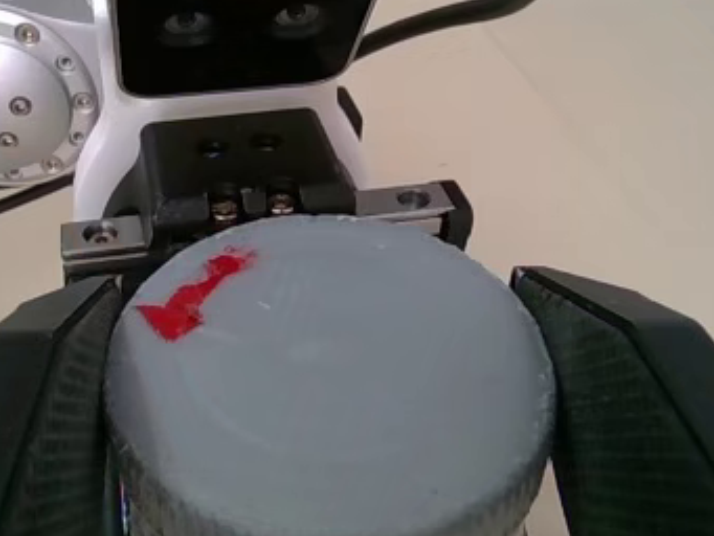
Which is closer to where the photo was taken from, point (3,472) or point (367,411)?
point (3,472)
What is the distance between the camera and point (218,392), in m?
approximately 0.085 m
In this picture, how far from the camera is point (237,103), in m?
approximately 0.160 m
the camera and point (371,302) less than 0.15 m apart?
yep
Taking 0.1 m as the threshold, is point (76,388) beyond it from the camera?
nope
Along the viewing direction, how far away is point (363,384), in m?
approximately 0.087 m
